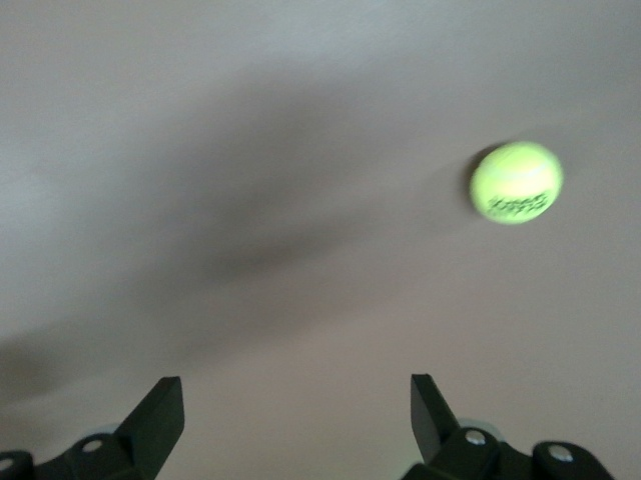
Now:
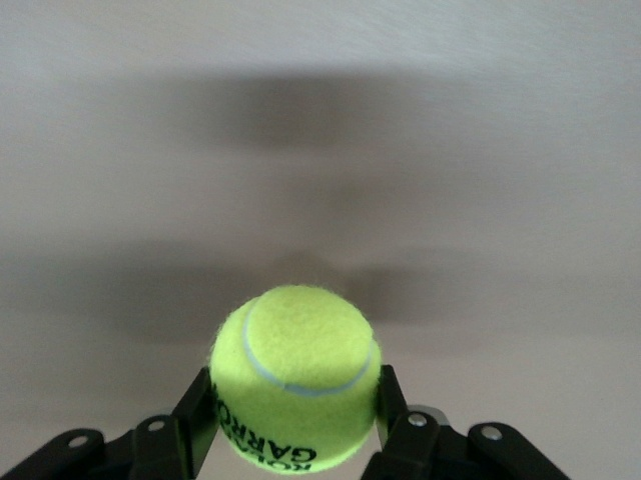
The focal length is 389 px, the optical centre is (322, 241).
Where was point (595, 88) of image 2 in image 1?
[544, 22]
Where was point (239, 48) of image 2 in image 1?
[363, 82]
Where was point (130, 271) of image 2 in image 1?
[336, 228]
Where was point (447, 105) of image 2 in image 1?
[474, 63]
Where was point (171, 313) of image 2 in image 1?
[365, 243]
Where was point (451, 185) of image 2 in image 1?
[491, 102]
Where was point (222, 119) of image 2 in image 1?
[364, 121]
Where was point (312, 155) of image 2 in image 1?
[416, 119]
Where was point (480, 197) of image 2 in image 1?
[509, 101]
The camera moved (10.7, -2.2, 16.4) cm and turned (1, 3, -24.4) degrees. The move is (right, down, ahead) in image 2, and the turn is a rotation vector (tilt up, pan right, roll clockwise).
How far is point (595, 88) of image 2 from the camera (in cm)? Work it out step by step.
Match in image 1: (544, 22)
Lens distortion: small
Without the rotation = (544, 22) rotated by (-1, -3, 24.4) degrees = (582, 140)
Parallax in y = 140 - 88 = 52 px
Pixels from centre = 140 - 241 = -101 px
Depth = (focal length * move down - pixels from centre * move ahead) / parallax = (389 * (-2.2) - (-101) * 16.4) / 52 = (-855.8 - (-1656.4)) / 52 = 800.6 / 52 = 15.4 cm
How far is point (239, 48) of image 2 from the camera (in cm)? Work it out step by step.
Match in image 1: (363, 82)
Lens distortion: small
Without the rotation = (363, 82) rotated by (-1, -3, 24.4) degrees = (402, 117)
Parallax in x = 402 - 239 = 163 px
Pixels from centre = 402 - 322 = 80 px
Depth = (focal length * move right - pixels from centre * move ahead) / parallax = (389 * 10.7 - 80 * 16.4) / 163 = (4162.3 - 1312) / 163 = 2850.3 / 163 = 17.5 cm
